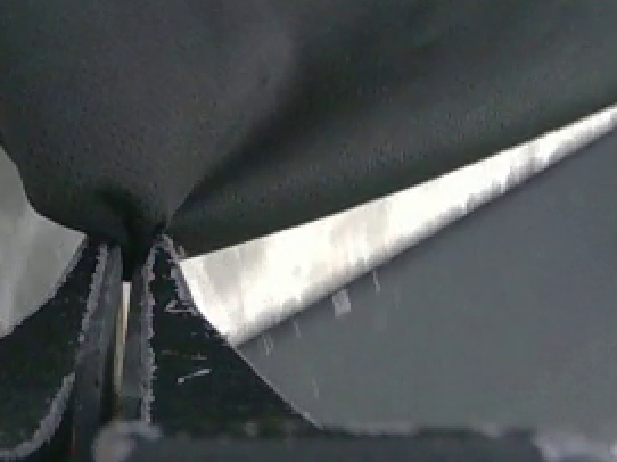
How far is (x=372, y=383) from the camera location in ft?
0.83

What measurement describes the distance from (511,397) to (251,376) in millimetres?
224

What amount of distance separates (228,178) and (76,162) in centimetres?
2.9

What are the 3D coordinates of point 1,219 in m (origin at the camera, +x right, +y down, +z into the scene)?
(-0.060, -0.002, 0.168)

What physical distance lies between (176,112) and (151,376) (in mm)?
79

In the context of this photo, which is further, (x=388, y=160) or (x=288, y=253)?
(x=288, y=253)

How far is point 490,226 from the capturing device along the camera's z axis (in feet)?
0.91

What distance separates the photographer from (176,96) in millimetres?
158

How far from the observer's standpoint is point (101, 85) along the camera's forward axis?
15.1cm

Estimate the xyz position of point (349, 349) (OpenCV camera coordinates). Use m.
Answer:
(0.010, 0.031, 0.244)

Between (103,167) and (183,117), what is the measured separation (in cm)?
1.9

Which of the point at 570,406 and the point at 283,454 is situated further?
the point at 570,406

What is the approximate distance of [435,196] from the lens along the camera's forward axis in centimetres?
25.8

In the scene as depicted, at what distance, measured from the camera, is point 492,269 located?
28.1 cm

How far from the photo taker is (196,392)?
8.3cm

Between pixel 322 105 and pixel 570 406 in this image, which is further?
pixel 570 406

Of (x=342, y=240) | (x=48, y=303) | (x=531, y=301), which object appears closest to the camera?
(x=48, y=303)

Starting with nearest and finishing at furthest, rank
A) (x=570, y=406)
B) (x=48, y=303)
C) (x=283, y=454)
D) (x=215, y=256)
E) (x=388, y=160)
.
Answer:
(x=283, y=454), (x=48, y=303), (x=388, y=160), (x=215, y=256), (x=570, y=406)

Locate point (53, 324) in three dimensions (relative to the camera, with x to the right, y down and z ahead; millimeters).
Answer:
(-29, 11, 99)

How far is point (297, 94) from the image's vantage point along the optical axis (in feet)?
0.57

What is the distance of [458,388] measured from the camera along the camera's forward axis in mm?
279

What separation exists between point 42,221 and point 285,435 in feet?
0.49

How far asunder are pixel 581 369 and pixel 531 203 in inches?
2.81
